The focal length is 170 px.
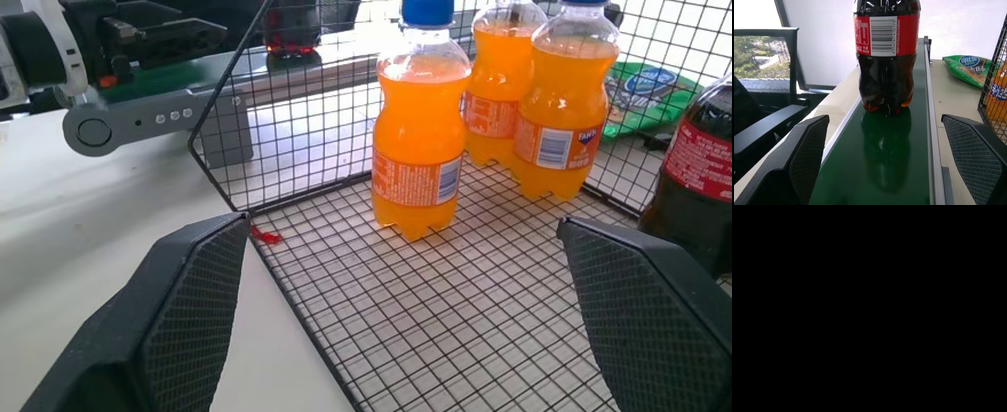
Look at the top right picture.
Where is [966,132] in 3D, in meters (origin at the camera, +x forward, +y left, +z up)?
(0.077, -0.044, -0.013)

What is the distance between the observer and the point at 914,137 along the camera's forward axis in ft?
0.494

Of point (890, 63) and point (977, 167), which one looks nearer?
point (977, 167)

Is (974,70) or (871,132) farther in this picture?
(974,70)

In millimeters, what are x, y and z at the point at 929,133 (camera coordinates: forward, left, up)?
(154, -54, -28)

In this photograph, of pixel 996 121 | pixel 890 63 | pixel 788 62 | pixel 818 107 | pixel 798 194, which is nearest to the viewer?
pixel 798 194

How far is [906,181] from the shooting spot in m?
0.114

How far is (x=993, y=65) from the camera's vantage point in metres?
0.276

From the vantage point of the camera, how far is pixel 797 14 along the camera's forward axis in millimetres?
853

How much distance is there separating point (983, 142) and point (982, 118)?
270 millimetres

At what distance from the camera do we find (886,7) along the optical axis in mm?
122

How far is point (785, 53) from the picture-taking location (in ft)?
2.131

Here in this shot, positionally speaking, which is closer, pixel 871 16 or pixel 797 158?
pixel 797 158

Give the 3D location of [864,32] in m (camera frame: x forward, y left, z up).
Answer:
(0.137, 0.004, 0.058)

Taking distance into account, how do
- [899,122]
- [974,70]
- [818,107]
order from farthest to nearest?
[974,70] > [818,107] > [899,122]

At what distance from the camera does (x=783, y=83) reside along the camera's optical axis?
0.689 metres

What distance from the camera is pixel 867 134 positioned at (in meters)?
0.156

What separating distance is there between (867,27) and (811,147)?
10.2 centimetres

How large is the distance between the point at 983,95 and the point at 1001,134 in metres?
0.093

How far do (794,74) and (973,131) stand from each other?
27.13 inches

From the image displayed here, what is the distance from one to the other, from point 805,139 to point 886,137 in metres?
0.094

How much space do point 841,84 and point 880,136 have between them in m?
0.316

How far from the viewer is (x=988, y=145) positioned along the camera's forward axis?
6.3 cm
